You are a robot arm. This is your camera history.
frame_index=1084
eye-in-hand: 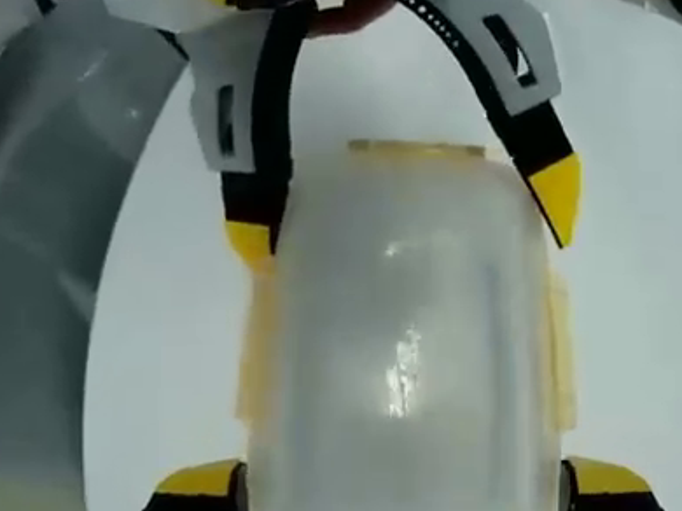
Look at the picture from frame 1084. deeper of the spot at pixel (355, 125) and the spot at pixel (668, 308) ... the spot at pixel (355, 125)
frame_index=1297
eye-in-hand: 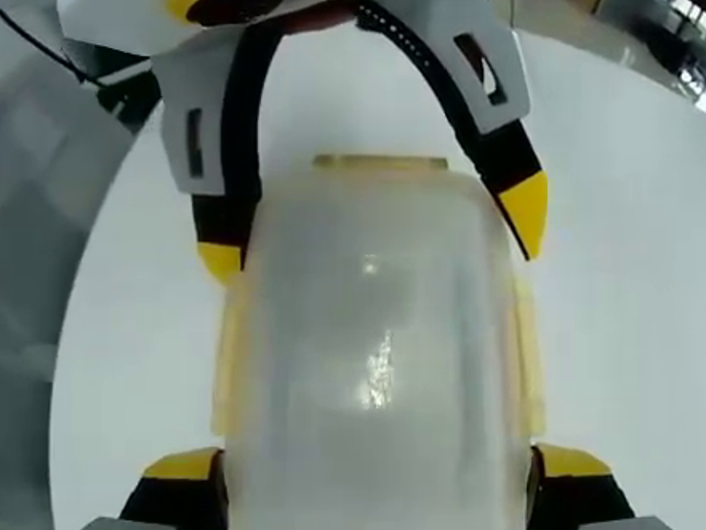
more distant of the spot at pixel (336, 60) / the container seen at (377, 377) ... the spot at pixel (336, 60)
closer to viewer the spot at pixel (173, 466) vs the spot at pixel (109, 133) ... the spot at pixel (173, 466)
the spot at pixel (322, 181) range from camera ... 19 cm
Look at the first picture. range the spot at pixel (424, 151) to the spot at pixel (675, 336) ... 21 cm
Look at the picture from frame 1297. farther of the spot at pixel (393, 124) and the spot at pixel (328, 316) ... the spot at pixel (393, 124)
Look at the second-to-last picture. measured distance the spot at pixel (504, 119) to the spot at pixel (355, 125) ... 18 cm
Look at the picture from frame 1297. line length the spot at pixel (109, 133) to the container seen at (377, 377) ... 36 cm
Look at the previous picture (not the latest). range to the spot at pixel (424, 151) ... 19 cm
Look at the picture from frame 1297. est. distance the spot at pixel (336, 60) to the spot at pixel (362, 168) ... 22 cm
